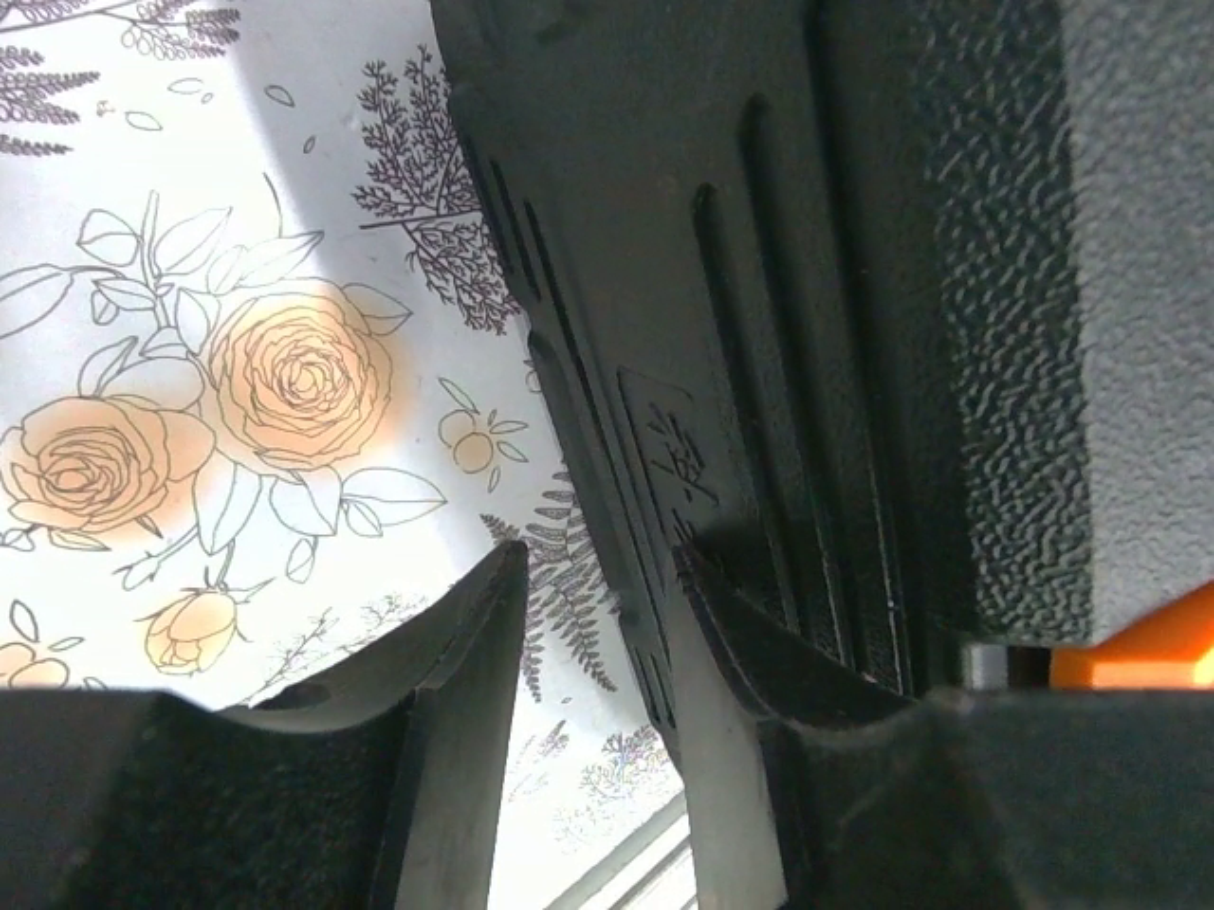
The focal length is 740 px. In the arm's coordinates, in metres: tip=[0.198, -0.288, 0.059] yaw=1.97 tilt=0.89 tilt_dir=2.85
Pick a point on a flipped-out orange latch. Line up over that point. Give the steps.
Flipped-out orange latch: at (1182, 626)
Spot straight below the gripper: (475, 501)
Gap right in the image ≈ 0.007 m
Gap up in the image ≈ 0.019 m (as if seen from straight overhead; perspective puts the point's pixel below the landing spot)
Image right, in the arm's axes = (cos(yaw), sin(yaw)) = (cos(1.97), sin(1.97)) = (-0.389, 0.921)
Image up, in the arm's axes = (-sin(yaw), cos(yaw)) = (-0.921, -0.389)
Move = gap right * image right + gap up * image up = 0.007 * (-0.389, 0.921) + 0.019 * (-0.921, -0.389) = (-0.020, -0.001) m
Goal = tip + move = (0.198, -0.288) + (-0.020, -0.001) = (0.178, -0.289) m
Length of the move = sqrt((-0.020)^2 + (-0.001)^2) = 0.02002 m
Lined up to begin with (within 0.02 m)? 0.02002 >= 0.02, so no
